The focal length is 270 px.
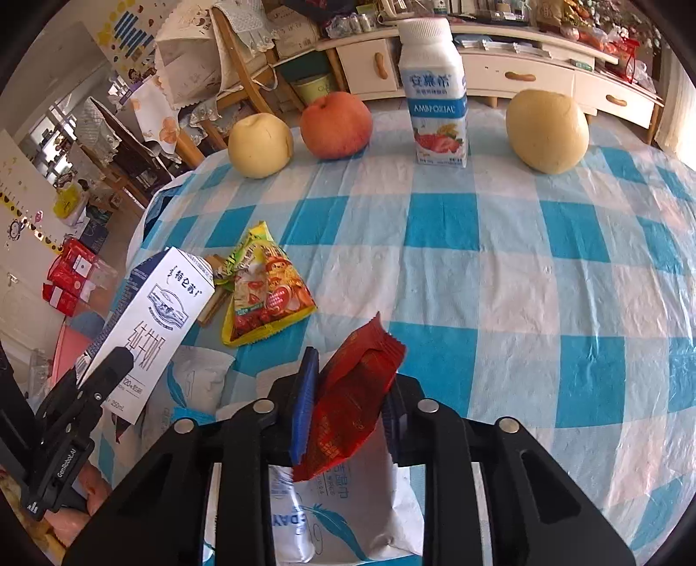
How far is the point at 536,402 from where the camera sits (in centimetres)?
11.4

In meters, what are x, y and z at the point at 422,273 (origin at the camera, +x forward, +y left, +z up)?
(0.176, -0.049, 0.010)

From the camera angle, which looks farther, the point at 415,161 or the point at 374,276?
the point at 415,161

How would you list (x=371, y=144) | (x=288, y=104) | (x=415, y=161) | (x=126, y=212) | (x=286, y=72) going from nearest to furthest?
(x=415, y=161), (x=371, y=144), (x=286, y=72), (x=288, y=104), (x=126, y=212)

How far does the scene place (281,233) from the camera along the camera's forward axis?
24.0 cm

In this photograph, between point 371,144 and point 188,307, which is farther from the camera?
point 371,144

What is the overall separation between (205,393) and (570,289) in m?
0.263

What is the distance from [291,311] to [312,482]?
0.110 meters

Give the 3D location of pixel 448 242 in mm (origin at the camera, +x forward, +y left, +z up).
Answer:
(180, -70, 33)

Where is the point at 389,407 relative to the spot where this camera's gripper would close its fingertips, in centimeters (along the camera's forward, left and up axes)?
(-4.7, -1.2, -0.3)

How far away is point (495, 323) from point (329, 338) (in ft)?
0.350

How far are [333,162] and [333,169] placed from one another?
14 mm

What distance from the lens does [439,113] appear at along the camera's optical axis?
0.561 ft

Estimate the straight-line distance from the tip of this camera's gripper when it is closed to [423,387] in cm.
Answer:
4.7

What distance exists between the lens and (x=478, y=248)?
0.559 feet

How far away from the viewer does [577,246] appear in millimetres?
143

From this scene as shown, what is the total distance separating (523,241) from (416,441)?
0.160 metres

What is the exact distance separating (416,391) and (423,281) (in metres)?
0.099

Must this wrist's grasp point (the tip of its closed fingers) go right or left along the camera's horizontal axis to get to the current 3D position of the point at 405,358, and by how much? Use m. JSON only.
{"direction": "right", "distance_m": 0.032}

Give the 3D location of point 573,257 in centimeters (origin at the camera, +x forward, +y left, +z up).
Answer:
(14.1, -16.0, 2.2)

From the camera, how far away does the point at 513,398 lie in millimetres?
120

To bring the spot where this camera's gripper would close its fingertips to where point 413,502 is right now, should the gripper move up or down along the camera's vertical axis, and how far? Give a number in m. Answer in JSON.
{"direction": "down", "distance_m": 0.069}

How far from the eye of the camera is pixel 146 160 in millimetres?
973

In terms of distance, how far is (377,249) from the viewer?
197mm

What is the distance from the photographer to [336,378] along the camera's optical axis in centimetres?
10.4

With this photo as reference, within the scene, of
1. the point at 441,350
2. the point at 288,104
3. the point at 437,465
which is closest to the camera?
the point at 437,465

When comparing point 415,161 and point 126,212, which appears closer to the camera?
point 415,161
